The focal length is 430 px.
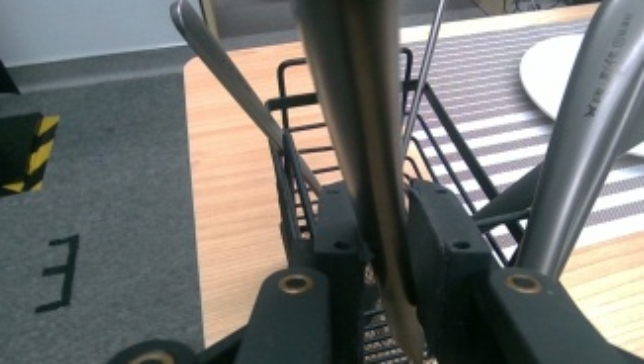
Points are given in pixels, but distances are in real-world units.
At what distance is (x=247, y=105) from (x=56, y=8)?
1.505 meters

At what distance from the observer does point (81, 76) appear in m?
1.472

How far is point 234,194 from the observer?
1.114ft

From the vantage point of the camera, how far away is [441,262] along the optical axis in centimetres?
7.6

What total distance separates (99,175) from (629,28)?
1.276 meters

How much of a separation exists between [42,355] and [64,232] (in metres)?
0.305

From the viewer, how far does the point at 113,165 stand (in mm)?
1210

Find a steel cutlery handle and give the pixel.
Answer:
(354,103)

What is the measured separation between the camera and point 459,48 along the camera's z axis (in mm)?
486

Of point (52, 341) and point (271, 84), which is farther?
point (52, 341)

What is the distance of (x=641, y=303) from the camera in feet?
0.878

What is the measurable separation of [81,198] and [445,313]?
1.236m

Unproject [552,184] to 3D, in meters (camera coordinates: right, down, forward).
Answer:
(0.067, 0.001, 0.122)

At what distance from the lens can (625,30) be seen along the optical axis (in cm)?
11.2

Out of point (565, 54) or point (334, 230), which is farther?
point (565, 54)

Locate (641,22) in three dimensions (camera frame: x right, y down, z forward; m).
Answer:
(0.085, -0.042, 0.111)

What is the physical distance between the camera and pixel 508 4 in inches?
67.88

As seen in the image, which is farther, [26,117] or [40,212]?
[26,117]
